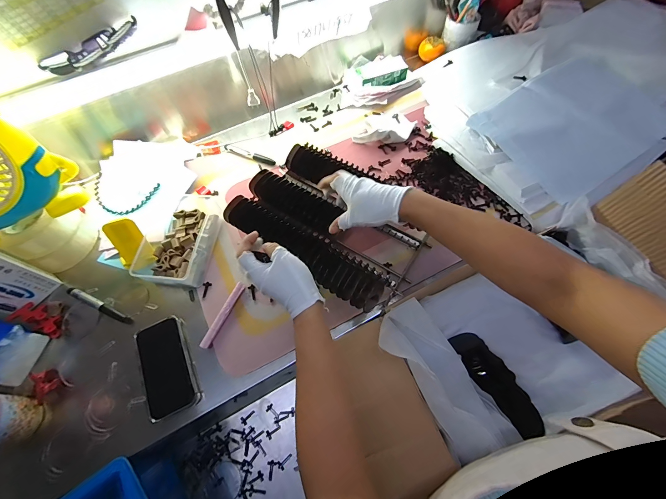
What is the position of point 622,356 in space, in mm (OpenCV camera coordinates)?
(259, 96, 267)

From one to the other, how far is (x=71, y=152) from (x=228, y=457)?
0.78 metres

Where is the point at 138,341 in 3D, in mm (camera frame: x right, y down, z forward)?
(-331, 158, 508)

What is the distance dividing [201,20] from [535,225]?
0.74 meters

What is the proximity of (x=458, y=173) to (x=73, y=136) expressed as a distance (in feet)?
3.03

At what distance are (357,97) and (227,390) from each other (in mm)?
734

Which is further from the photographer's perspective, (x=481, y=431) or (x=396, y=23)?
(x=396, y=23)

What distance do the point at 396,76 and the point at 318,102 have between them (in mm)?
218

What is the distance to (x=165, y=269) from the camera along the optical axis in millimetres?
560

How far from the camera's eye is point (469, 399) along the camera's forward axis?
1.370 ft

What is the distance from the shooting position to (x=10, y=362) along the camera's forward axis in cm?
47.2

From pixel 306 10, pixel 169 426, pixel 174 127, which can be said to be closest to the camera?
pixel 169 426

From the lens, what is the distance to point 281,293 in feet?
1.27

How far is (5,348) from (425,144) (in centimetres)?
87.2

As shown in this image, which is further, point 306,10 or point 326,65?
point 326,65

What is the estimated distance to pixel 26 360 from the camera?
1.610 ft

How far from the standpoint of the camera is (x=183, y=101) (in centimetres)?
75.3

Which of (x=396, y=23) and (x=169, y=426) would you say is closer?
(x=169, y=426)

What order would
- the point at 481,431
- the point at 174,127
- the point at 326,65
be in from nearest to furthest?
the point at 481,431
the point at 174,127
the point at 326,65

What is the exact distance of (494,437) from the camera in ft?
1.31

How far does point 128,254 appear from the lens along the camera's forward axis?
0.59 metres

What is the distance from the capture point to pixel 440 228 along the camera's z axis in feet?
1.27

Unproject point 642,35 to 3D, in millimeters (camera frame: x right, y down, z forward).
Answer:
(828, -574, 796)
